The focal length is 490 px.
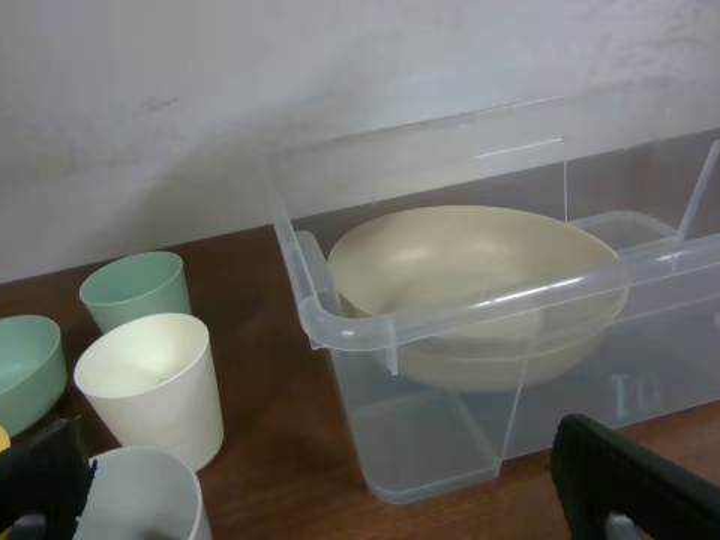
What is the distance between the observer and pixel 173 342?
0.31 metres

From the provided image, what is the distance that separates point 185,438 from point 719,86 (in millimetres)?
490

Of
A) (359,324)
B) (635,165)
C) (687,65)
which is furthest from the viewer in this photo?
(687,65)

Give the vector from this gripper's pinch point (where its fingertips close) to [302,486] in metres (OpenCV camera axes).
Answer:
(-0.027, 0.094, 0.191)

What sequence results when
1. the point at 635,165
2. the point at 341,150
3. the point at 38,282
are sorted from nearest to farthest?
the point at 341,150 → the point at 635,165 → the point at 38,282

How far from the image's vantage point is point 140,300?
1.091 feet

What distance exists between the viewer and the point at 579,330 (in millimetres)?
230

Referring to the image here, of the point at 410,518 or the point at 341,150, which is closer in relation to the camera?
the point at 410,518

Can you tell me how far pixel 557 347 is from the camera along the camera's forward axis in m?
0.23

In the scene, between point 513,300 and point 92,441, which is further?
point 92,441

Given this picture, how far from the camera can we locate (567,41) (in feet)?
2.04

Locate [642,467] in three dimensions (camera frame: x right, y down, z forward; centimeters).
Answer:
(4.1, 2.9, 7.4)

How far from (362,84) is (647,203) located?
33.1cm

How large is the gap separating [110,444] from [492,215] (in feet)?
1.16

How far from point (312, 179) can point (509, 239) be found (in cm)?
17.6

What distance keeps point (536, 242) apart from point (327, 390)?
0.21m

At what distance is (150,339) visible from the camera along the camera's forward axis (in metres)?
0.30

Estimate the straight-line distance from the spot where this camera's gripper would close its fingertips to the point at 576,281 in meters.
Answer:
0.15

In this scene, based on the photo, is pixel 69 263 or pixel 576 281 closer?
pixel 576 281

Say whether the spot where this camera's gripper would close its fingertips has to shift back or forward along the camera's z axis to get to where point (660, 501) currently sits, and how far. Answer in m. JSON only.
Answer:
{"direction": "back", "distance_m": 0.025}

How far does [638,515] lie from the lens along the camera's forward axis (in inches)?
2.94

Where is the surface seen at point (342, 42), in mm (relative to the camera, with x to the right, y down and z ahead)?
(-20, -256, 548)

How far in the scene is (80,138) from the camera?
1.696 feet

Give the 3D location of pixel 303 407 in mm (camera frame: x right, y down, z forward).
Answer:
(-40, 97, 341)

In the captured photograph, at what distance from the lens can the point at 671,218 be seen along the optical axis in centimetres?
48.8

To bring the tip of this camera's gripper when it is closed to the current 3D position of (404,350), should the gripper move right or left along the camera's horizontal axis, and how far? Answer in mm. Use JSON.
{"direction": "right", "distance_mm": 26}

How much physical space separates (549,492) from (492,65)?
0.51m
